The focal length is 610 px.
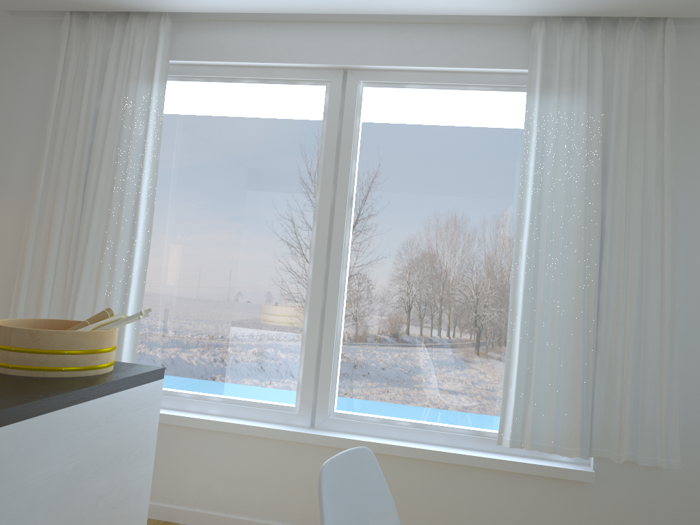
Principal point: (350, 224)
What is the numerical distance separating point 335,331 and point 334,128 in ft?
3.56

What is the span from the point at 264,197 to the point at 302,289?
0.55 m

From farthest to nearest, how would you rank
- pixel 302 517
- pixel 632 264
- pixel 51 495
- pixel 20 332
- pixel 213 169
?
pixel 213 169, pixel 302 517, pixel 632 264, pixel 20 332, pixel 51 495

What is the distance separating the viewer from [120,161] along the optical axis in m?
3.31

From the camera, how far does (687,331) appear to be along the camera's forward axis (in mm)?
2821

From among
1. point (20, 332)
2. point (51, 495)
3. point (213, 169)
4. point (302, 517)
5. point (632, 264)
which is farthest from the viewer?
point (213, 169)

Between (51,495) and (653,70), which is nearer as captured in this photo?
(51,495)

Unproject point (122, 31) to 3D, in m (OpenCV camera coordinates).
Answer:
(-1.29, -1.10, 3.45)

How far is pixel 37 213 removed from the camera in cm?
339

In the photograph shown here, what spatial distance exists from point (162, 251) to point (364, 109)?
1.38 m

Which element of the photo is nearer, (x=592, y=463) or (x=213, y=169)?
(x=592, y=463)

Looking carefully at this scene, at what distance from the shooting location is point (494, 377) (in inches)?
119

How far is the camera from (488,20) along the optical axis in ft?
10.3

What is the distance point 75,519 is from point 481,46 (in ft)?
8.81

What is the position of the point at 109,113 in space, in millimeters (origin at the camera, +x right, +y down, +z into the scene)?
(-1347, -618, 3383)

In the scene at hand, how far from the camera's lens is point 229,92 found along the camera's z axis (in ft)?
11.3

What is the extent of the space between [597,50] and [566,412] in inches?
68.5

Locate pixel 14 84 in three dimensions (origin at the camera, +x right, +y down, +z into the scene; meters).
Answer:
(-1.98, -0.83, 3.58)

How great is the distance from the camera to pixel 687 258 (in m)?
2.86

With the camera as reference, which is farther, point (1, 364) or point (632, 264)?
point (632, 264)

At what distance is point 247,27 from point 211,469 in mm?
2383

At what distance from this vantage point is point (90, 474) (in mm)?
1739

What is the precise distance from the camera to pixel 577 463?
2892mm
